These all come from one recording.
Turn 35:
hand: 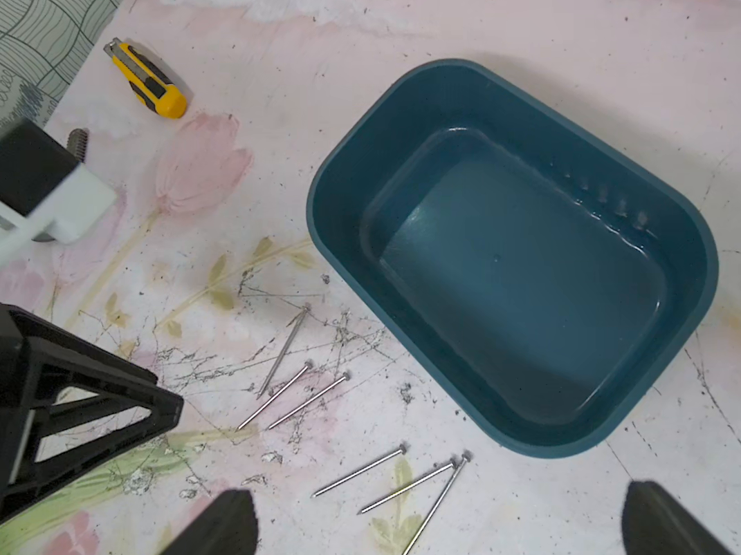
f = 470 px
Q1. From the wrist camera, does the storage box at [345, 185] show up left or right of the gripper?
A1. left

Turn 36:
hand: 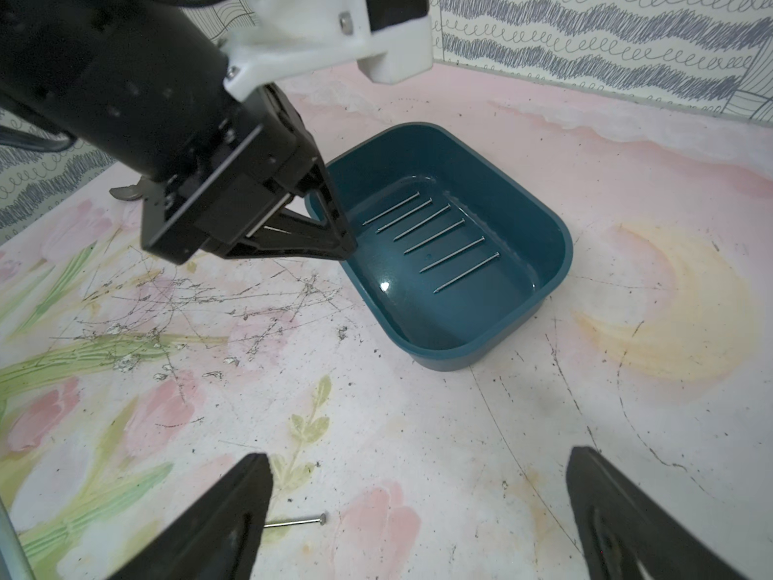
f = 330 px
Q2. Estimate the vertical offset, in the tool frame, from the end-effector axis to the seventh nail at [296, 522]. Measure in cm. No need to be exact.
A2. 17 centimeters down

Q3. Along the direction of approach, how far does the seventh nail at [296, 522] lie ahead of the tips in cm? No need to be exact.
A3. 8 centimeters

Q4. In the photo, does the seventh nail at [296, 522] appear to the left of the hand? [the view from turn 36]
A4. yep

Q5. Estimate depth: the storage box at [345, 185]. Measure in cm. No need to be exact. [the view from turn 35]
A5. 36 centimeters

